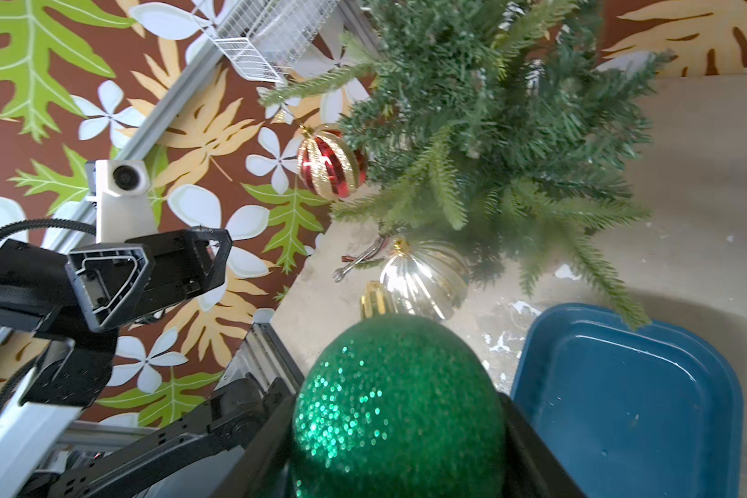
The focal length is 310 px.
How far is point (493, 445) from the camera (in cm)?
7.1
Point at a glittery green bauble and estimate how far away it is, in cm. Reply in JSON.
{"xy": [398, 416], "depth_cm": 6.7}
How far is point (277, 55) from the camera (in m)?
0.524
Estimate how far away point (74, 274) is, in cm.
25.7
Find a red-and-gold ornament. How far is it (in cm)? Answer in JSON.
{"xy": [331, 163], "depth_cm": 30.5}
